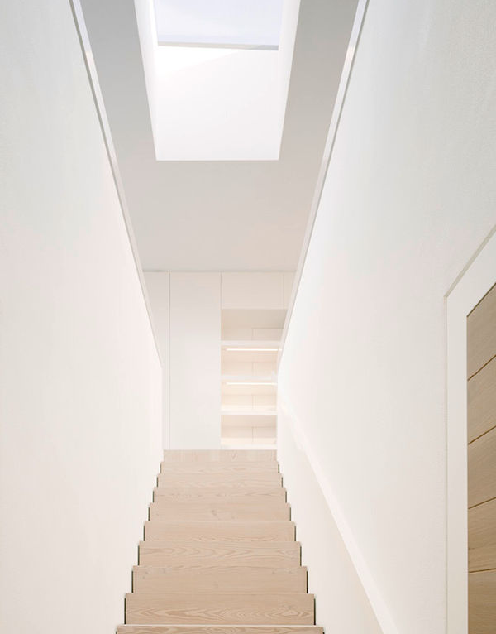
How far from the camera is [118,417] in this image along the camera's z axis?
3.93m

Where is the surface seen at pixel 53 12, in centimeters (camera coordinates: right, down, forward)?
(-58, -91, 262)

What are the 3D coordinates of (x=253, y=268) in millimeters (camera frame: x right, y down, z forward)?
(54, -497, 9013)

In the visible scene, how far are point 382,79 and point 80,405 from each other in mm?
1450

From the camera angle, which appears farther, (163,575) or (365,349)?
(163,575)

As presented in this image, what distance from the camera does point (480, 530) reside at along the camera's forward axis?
5.78 feet

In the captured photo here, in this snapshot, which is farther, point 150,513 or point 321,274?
point 150,513

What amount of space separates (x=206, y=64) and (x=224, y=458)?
9.98ft

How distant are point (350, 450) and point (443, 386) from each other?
1233 millimetres

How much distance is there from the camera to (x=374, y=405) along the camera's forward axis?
284 centimetres

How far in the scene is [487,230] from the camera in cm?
176

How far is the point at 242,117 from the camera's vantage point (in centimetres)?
657

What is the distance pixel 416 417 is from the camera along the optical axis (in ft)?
7.57

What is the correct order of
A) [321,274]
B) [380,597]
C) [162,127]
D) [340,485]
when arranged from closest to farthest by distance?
[380,597] < [340,485] < [321,274] < [162,127]

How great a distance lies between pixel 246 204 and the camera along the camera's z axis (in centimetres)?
721

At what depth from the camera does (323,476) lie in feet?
12.5

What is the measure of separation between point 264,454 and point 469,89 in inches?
228

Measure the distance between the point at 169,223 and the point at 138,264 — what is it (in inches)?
111

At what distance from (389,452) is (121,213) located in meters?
2.10

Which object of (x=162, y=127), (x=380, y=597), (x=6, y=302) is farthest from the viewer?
(x=162, y=127)

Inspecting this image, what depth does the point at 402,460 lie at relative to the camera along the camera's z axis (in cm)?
245

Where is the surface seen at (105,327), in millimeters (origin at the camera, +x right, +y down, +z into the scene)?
(-588, 43, 3578)

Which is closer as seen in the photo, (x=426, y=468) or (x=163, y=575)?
(x=426, y=468)
